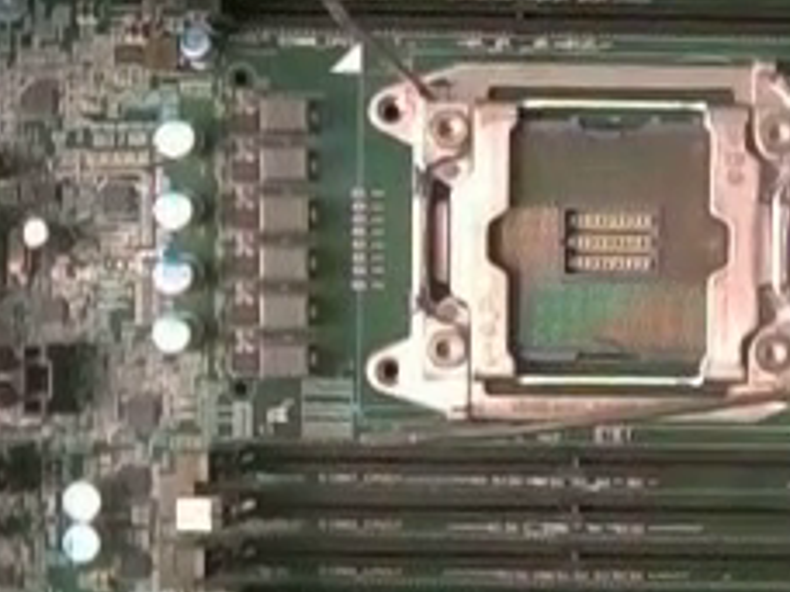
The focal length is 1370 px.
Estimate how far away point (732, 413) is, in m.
0.298
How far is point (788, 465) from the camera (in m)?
0.296
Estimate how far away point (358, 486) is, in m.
0.297
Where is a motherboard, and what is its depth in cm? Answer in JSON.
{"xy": [545, 330], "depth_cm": 29.5}
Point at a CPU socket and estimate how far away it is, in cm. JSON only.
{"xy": [608, 212], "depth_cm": 29.4}
